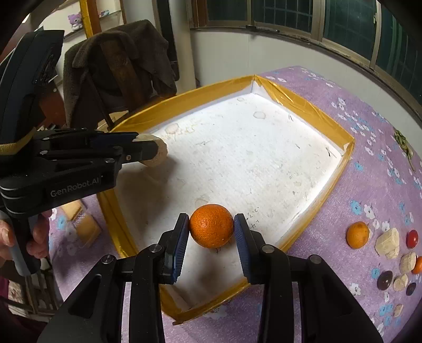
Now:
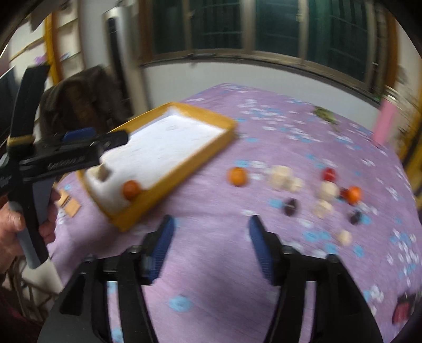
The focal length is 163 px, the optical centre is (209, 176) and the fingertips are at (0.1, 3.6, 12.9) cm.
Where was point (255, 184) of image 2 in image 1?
[366, 245]
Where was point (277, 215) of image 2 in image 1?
[372, 289]
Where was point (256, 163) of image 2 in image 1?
[368, 210]
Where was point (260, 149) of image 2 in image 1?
[369, 186]
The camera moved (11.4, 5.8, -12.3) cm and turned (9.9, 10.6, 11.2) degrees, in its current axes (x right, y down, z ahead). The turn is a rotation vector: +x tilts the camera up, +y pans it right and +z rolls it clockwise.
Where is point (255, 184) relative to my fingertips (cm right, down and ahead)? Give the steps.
Match in image 1: (366, 245)
Lens distortion: too large to triangulate
Depth ≈ 26.4 cm
Right of the camera ≈ 7.6 cm
Down from the camera ≈ 1.4 cm
From the fingertips = (right, down, depth) - fingertips = (7.6, 1.4, 26.4) - (0.1, 3.6, 12.9) = (7.5, -2.2, 13.5) cm
Would the fingertips close on that exact spot? no
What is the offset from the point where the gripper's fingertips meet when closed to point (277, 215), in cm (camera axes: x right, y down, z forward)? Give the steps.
Match in image 1: (372, 289)
Lens distortion: too large to triangulate
Depth ≈ 21.9 cm
Right of the camera ≈ 9.9 cm
Down from the camera ≈ 5.8 cm
From the fingertips = (right, down, depth) - fingertips = (9.9, 5.8, 21.9) - (0.1, 3.6, 12.9) = (9.8, 2.2, 9.0) cm
Would the fingertips close on that exact spot? no
